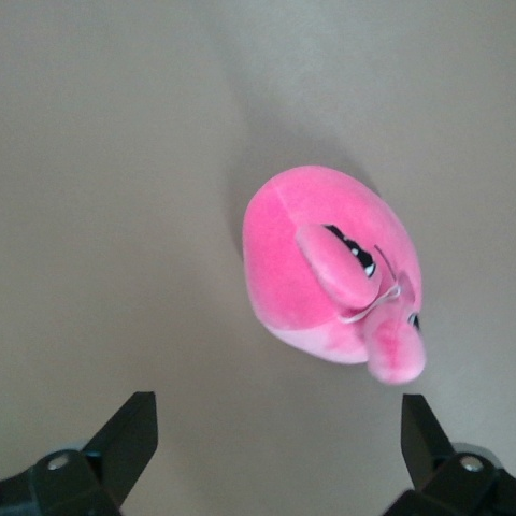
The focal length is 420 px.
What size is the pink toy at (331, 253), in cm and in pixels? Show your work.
Physical size: about 14.4 cm
Edge pixels: (327, 169), (337, 361)
Size in the image = sqrt((337 - 327)^2 + (361 - 169)^2) = 192 px
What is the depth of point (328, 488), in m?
0.464
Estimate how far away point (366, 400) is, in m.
0.437
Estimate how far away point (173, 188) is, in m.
0.394
